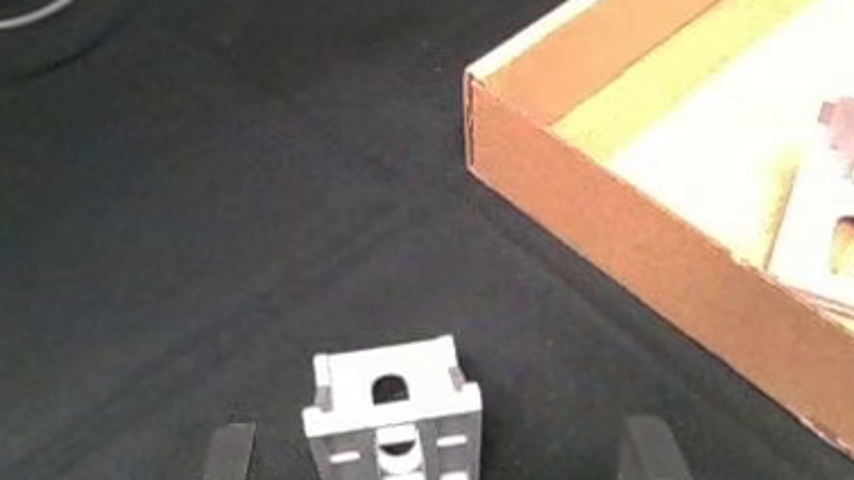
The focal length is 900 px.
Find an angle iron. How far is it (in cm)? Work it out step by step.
Position in the image: (393, 424)
Edges: (307, 441), (481, 414)
Span in pixels = √((481 − 307)² + (441 − 414)²) = 176 px
Actual span ≈ 3.5 cm
Depth = focal length × actual span ÷ span in pixels = 900 × 3.5 ÷ 176 = 17.9 cm
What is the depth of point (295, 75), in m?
0.309
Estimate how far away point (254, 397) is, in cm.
22.5
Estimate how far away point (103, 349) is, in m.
0.238
